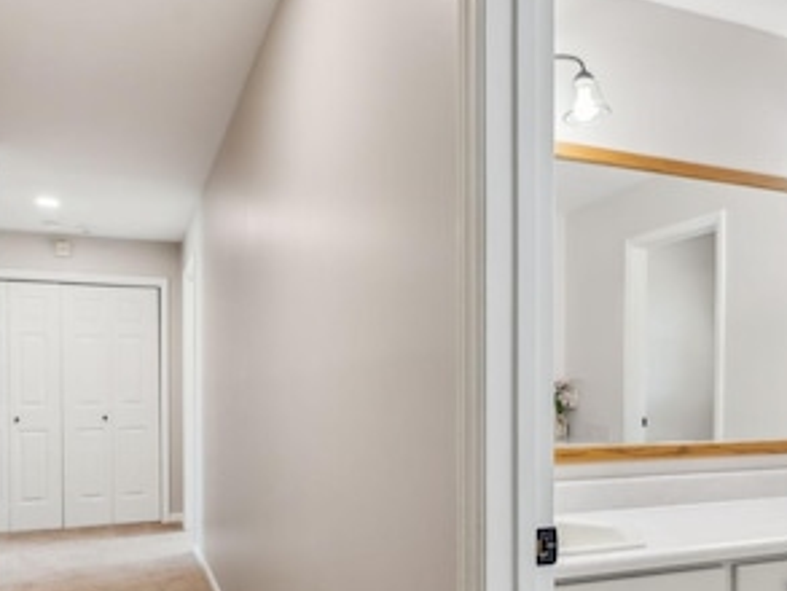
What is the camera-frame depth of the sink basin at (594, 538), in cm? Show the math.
Edges: (558, 547), (642, 542)
Physical size parallel to the image plane ~ 22.2 cm
Size in pixels = sqrt((642 - 558)**2 + (547 - 542)**2) = 84 px
Focal length ~ 750 px
Depth = focal length * physical size / size in pixels = 750 * 22.2 / 84 = 198.2 cm
